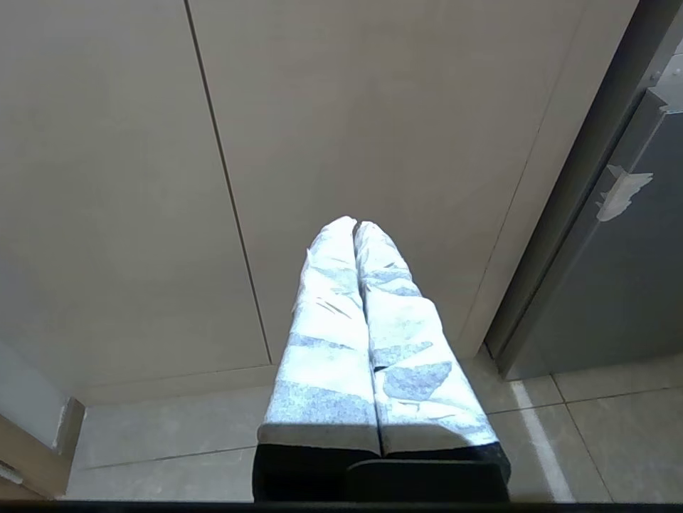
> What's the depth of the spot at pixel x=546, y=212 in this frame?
869 millimetres from the camera.
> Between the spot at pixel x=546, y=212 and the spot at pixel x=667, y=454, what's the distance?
~684 millimetres
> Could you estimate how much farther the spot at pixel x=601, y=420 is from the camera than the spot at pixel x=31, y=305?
286 millimetres, approximately.
